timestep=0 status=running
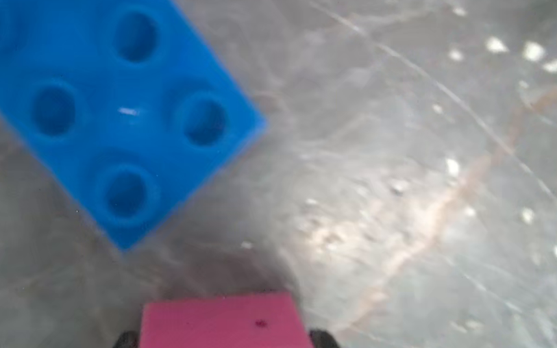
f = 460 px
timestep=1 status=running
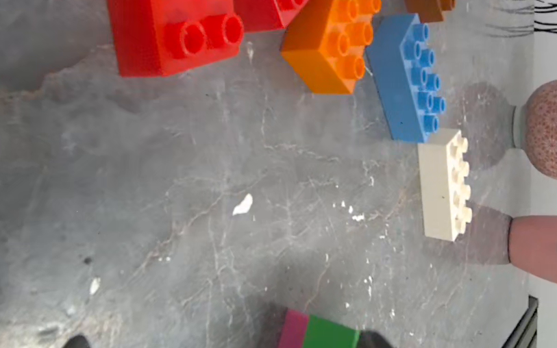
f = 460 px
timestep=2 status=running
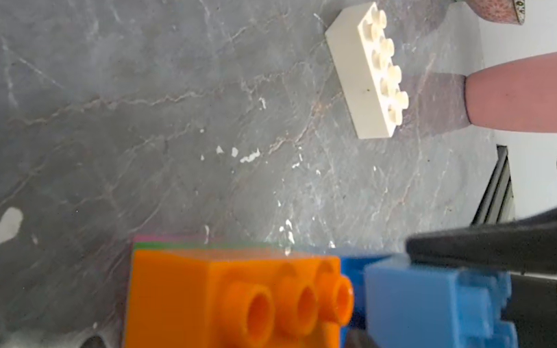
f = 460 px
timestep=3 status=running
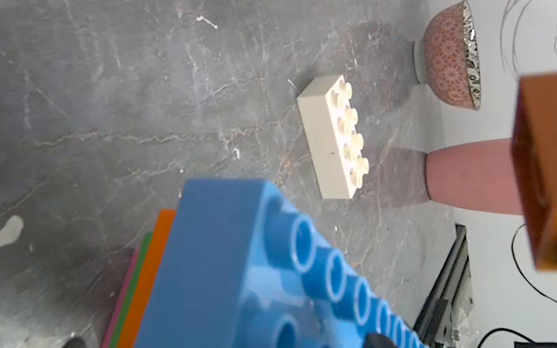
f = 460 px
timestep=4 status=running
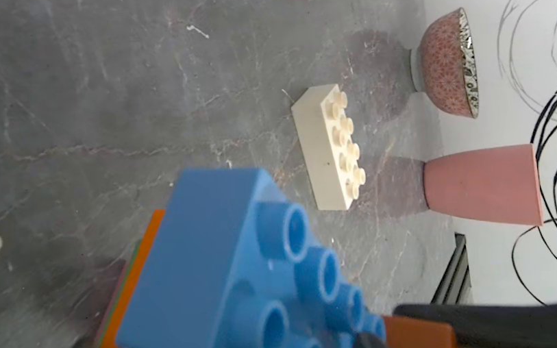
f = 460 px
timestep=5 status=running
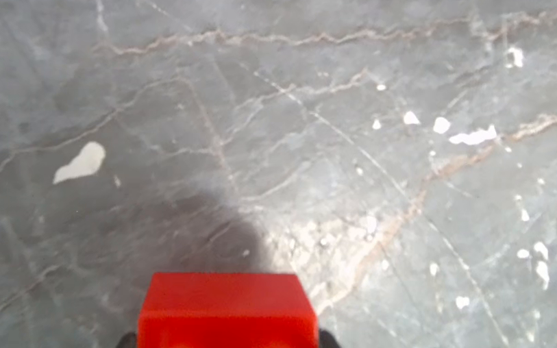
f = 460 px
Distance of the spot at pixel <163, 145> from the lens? 3.9 inches
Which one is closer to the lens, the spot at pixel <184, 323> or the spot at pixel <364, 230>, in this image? the spot at pixel <184, 323>
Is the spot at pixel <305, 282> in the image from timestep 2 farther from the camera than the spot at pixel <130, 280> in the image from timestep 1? no
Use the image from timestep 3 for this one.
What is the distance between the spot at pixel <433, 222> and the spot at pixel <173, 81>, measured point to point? 18.2 inches
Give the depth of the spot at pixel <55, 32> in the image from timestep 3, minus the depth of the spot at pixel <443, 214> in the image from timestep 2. -11.3 inches
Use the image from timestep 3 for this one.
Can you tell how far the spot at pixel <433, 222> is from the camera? 22.6 inches
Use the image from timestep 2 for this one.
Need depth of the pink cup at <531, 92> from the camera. 18.7 inches
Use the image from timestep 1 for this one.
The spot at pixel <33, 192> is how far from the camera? 4.2 inches
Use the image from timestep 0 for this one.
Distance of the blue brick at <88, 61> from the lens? 2.7 inches
